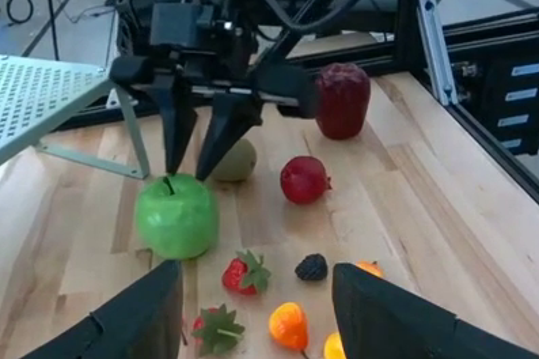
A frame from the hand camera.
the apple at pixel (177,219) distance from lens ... 37.7 centimeters
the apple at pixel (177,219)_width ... 7.4 centimeters
